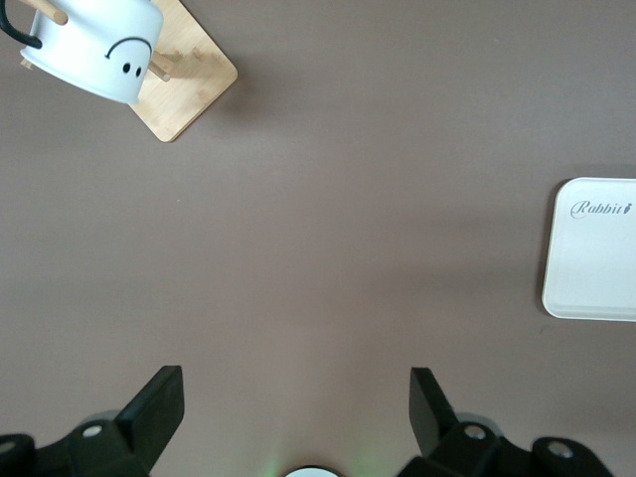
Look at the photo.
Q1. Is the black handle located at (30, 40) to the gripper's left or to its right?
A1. Left.

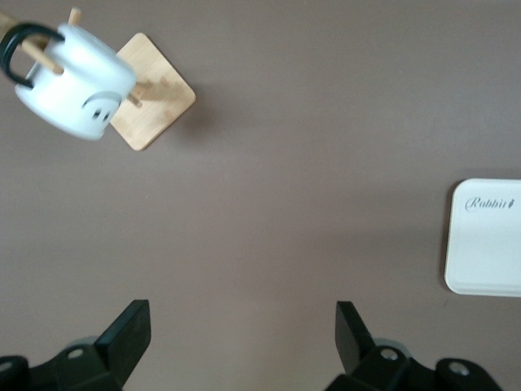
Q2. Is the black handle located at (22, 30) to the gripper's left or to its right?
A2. Left.

